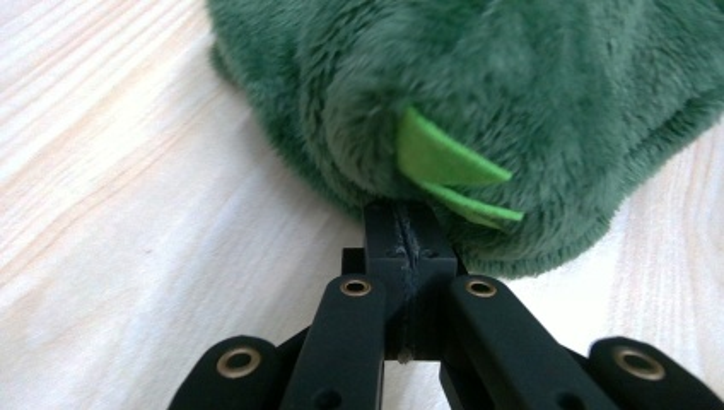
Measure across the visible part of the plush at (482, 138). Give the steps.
Physical size ≈ 12.2 cm
Edge pixels: (268, 138), (694, 138)
Size in the image = 694 - 268 = 426 px
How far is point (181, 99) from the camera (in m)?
0.132
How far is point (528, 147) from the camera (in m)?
0.084
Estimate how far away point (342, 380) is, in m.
0.050
